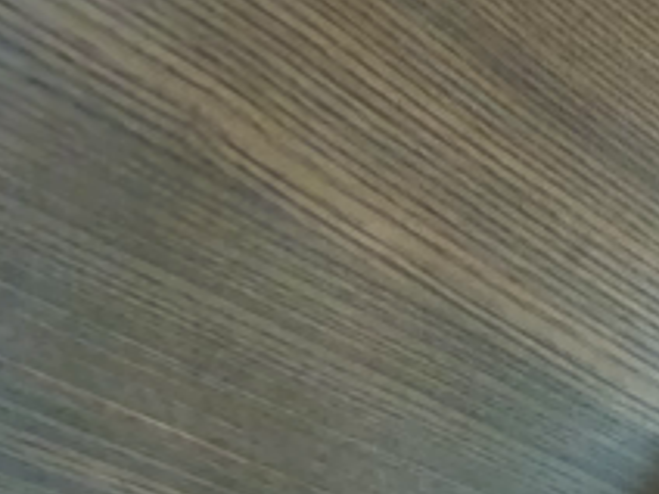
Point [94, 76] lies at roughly 21.8 centimeters from the camera.
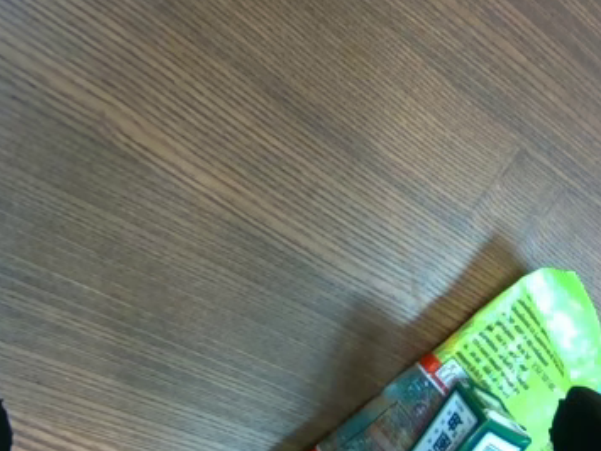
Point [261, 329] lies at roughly 25.1 centimeters from the camera.
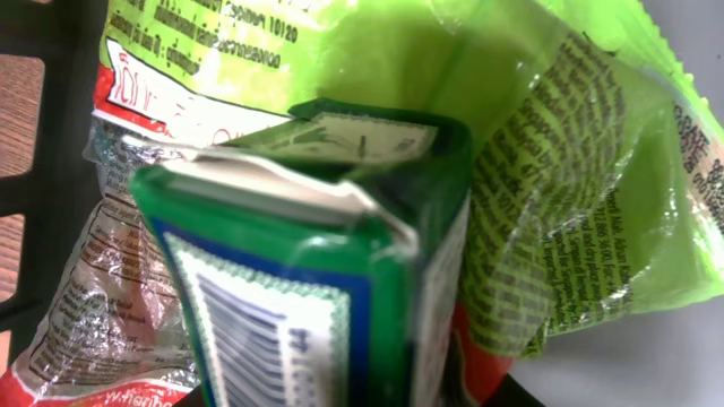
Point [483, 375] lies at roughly 6.2 centimeters from the camera.
